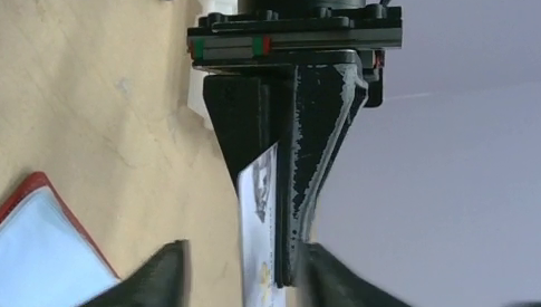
the surface at [127, 259] range from camera = 0.345 metres
the surface at [100, 53] range from camera = 0.342 metres
the surface at [508, 169] range from camera = 0.774 metres
the surface at [293, 31] range from camera = 0.176 metres
the surface at [350, 240] range from camera = 0.802 metres
the surface at [350, 262] range from camera = 0.783 metres
